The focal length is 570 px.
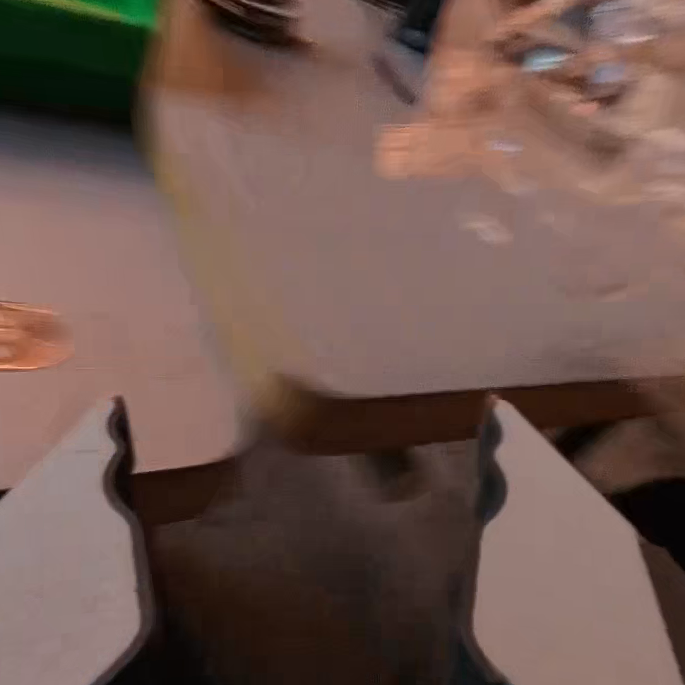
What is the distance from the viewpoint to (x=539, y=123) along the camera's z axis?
26.5 centimetres

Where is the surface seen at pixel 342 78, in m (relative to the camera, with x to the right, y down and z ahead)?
(-0.004, -0.182, 0.454)

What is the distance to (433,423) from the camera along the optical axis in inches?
8.52

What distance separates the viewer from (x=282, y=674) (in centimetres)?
80.1

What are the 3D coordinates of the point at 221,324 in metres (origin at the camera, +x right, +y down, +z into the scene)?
(-0.049, -0.005, 0.225)

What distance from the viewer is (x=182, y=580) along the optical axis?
86.7 centimetres

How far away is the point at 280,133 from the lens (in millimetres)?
332

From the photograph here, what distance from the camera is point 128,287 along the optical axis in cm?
22.7

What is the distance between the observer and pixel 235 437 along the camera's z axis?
0.187m

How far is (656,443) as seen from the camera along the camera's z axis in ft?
4.740

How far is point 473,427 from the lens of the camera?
0.232 meters
